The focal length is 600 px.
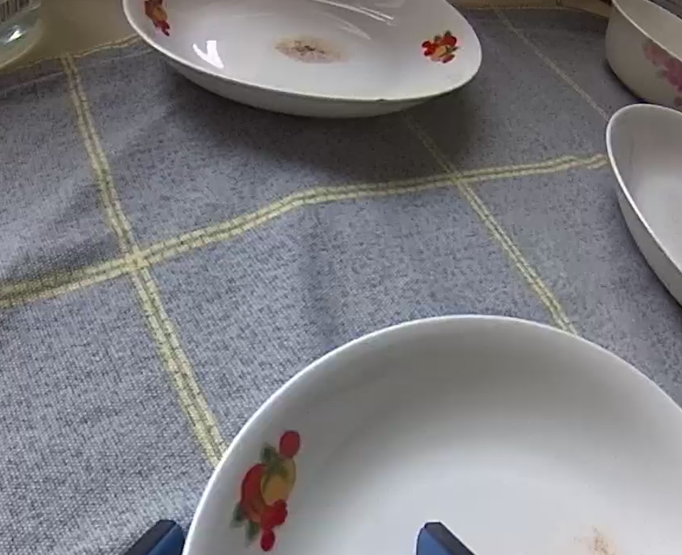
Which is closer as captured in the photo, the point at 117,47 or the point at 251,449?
the point at 251,449

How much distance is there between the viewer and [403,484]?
0.165m

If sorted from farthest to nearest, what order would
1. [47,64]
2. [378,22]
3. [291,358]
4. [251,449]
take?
[378,22] → [47,64] → [291,358] → [251,449]

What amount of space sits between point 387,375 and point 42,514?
10.7 centimetres

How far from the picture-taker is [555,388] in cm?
17.7

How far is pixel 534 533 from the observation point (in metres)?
0.165

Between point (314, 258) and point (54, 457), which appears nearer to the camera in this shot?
point (54, 457)

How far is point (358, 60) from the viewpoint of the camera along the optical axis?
31.1 centimetres

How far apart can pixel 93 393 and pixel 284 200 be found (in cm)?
10.6

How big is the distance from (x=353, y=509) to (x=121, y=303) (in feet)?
0.341

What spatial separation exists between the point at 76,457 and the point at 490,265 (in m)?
0.174

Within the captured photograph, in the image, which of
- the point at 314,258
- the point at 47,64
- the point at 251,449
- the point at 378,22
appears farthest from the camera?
the point at 378,22

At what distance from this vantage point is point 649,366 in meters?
0.229

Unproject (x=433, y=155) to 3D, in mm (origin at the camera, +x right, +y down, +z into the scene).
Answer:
(44, -59, 282)

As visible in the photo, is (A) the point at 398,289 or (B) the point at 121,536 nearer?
(B) the point at 121,536

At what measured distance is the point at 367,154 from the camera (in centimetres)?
26.9

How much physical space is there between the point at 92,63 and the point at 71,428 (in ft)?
0.671

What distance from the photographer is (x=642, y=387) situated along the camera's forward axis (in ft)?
0.563

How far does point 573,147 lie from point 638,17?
0.190m

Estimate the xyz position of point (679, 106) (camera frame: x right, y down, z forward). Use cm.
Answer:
(23.9, -13.2, 36.7)

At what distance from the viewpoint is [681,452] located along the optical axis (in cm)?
16.6

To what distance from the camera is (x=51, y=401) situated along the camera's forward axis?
0.167m

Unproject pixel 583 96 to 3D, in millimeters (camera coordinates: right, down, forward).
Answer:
(161, -126, 367)
